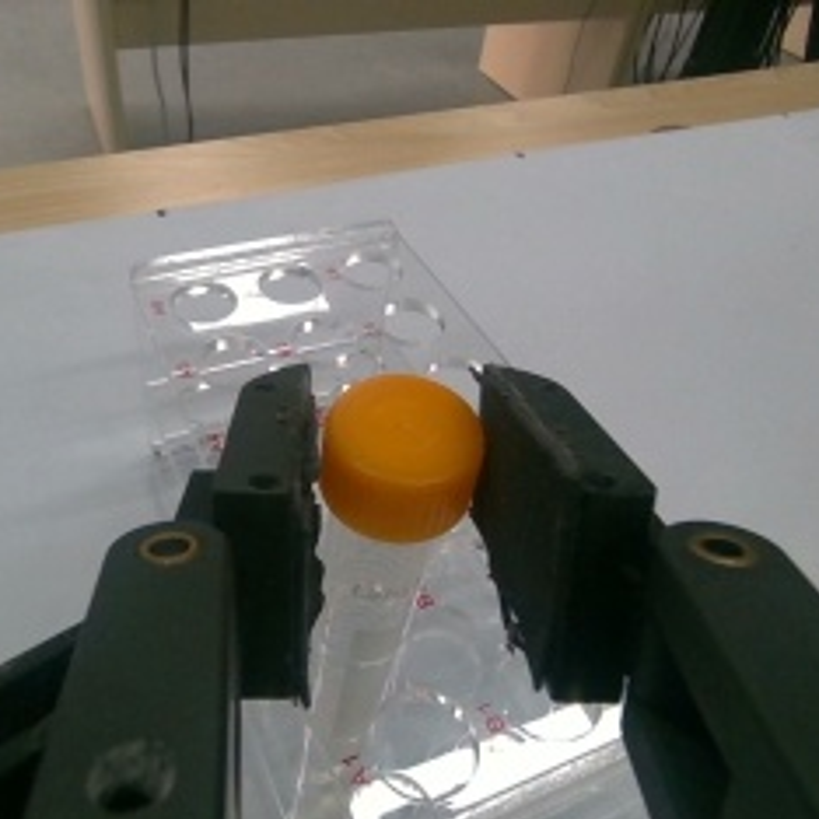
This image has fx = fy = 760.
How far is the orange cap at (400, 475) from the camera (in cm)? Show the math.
Physical size ~ 2.0 cm
Edge pixels: (400, 376), (400, 540)
Size in pixels = 540 - 376 = 164 px
Depth = focal length * physical size / size in pixels = 760 * 2.0 / 164 = 9.3 cm
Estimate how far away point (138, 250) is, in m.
0.332
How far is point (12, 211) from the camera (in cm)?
38.6
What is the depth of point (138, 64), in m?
1.475
